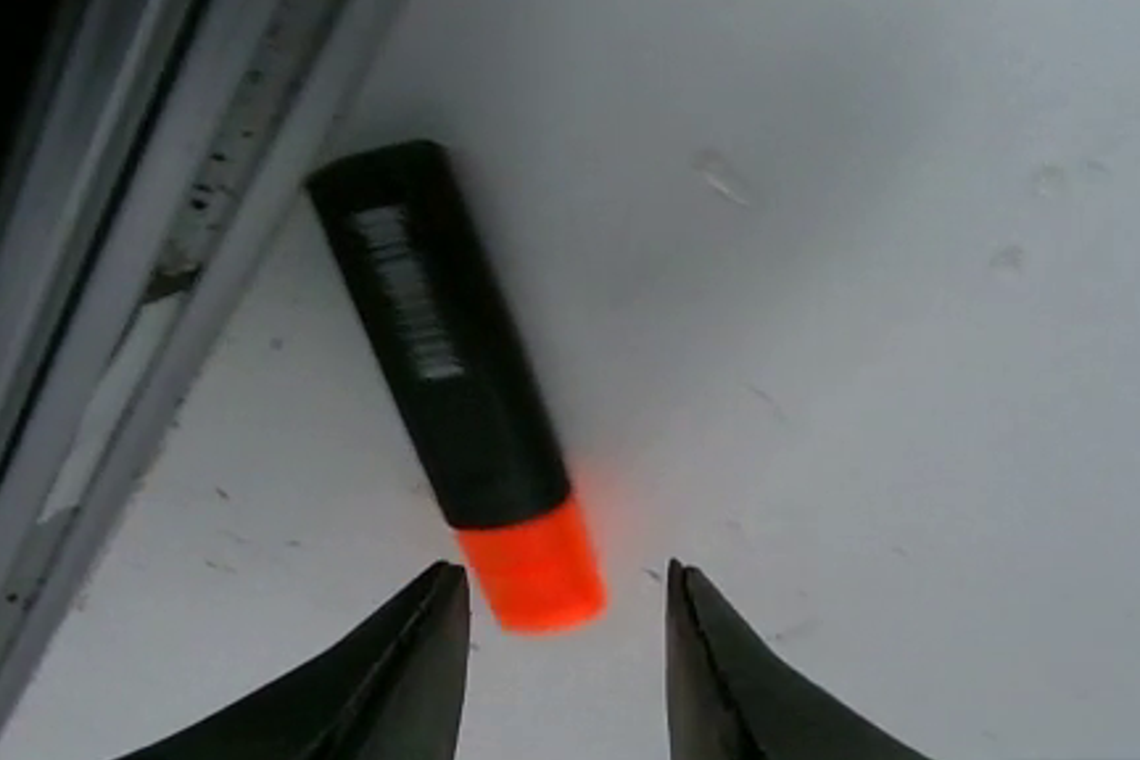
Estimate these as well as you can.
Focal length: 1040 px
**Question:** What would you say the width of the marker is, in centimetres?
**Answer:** Around 2.5 centimetres.

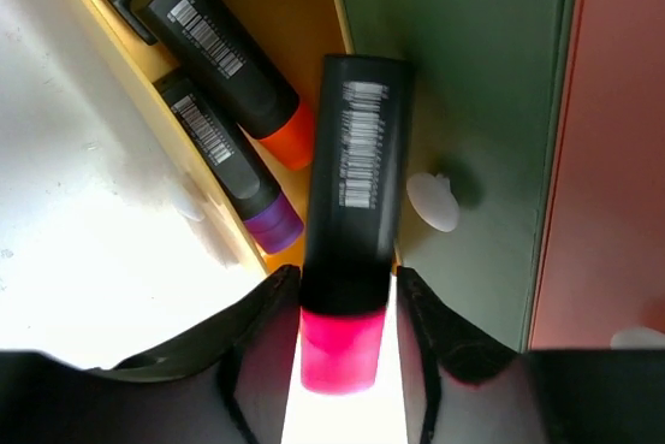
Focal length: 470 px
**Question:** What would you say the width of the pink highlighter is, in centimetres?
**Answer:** Around 2.6 centimetres.

